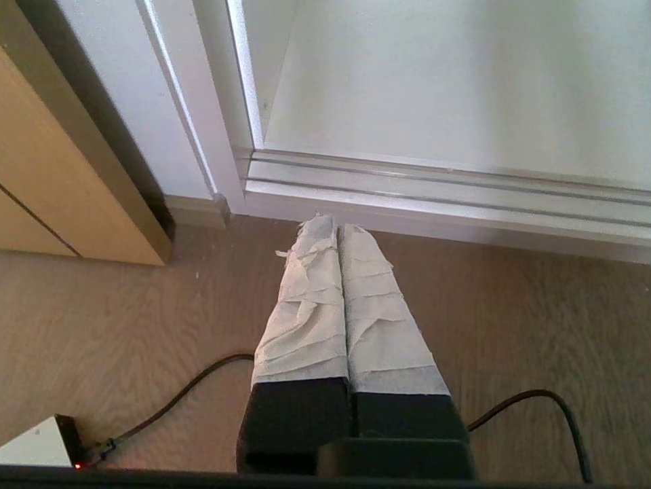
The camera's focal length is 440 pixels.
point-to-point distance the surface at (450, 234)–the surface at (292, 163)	314 millimetres
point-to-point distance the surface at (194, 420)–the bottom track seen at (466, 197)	581 millimetres
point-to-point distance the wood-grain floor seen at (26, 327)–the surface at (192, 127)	460 millimetres
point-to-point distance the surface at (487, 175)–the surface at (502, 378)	348 millimetres
